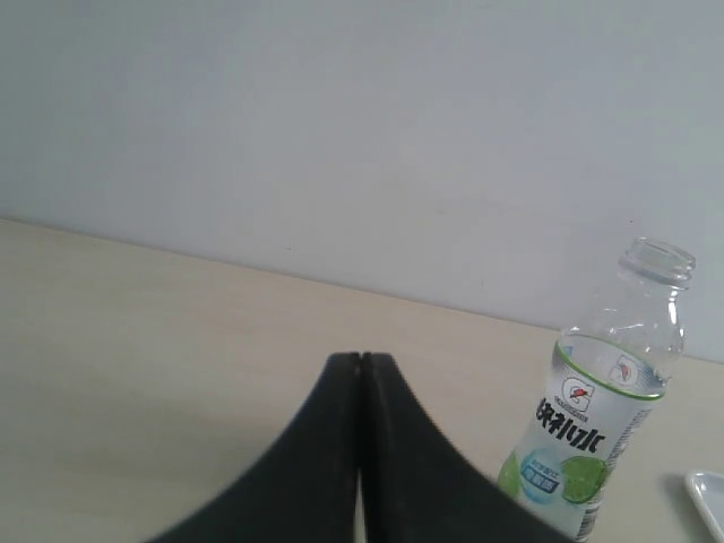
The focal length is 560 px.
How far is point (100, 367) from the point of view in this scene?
467mm

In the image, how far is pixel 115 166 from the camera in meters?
0.664

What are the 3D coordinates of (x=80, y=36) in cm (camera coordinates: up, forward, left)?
(22.4, 60.2, 29.8)

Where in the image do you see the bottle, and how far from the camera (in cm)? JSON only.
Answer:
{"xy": [594, 442], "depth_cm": 35.7}

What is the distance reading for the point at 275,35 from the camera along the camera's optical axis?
0.600 m

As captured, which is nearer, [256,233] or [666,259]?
[666,259]

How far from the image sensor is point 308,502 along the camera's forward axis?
0.210 ft

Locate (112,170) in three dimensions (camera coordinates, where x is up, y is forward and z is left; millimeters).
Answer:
(90, 666, 293)

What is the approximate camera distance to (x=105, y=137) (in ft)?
2.128

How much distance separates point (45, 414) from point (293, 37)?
16.76 inches

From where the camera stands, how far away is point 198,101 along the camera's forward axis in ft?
2.070

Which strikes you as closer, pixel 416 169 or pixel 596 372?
pixel 596 372

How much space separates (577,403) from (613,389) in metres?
0.024

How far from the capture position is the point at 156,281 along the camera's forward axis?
2.052 feet

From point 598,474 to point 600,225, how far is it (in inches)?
15.53

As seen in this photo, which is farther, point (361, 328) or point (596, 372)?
point (361, 328)

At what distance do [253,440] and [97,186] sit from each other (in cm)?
40.6

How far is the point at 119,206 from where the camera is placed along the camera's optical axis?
0.684 metres
